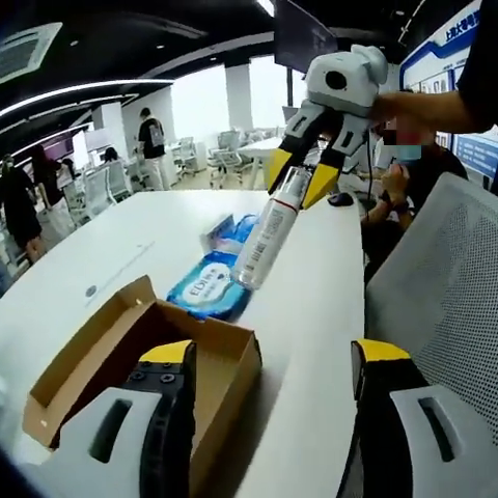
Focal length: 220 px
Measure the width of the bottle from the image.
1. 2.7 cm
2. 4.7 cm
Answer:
1.
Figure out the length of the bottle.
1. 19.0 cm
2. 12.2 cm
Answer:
2.
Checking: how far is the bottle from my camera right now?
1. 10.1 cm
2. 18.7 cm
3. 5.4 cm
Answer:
2.
